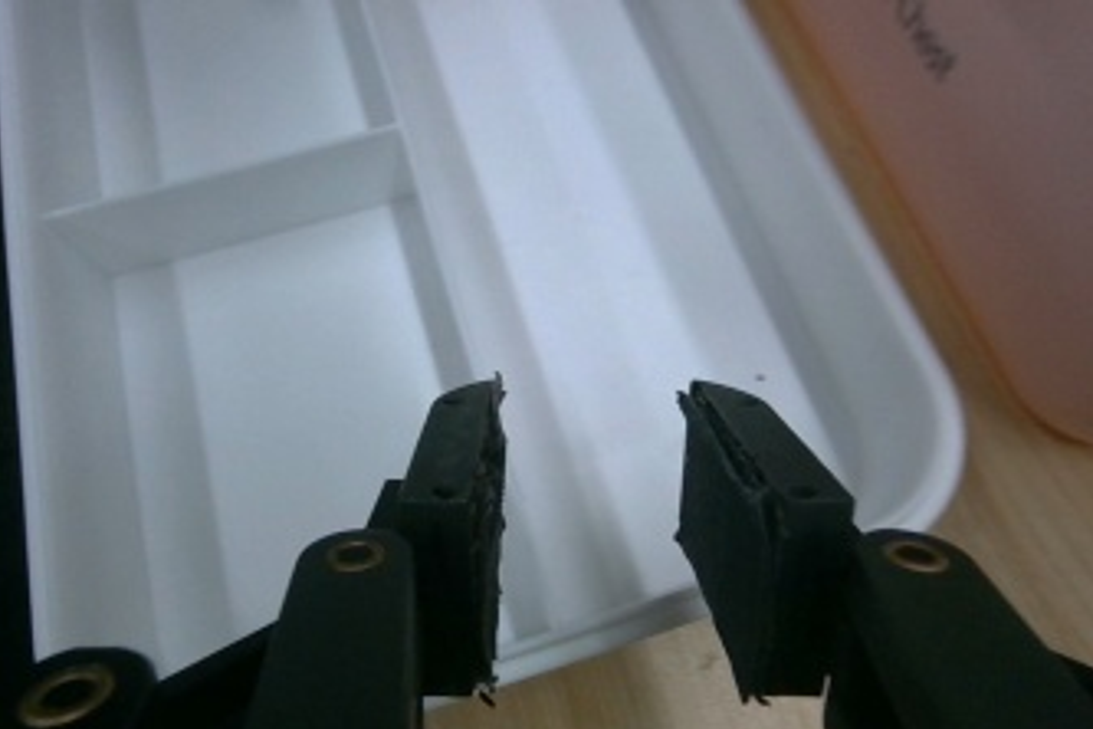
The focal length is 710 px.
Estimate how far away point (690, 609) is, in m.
0.126
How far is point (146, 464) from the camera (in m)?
0.152
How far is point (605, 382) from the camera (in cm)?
15.6
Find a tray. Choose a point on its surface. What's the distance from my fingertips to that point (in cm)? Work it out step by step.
Where the fingertips would meet: at (589, 448), depth ≈ 11.2 cm
Tray: at (359, 205), depth ≈ 17.0 cm
Forward = object depth − fingertip depth = 17.0 − 11.2 = 5.8 cm
Right of the fingertips ≈ -5.0 cm
Down from the fingertips ≈ -5.4 cm
Total distance = √(forward² + right² + down²) = √(5.8² + (-5.0)² + (-5.4)²) = 9.4 cm
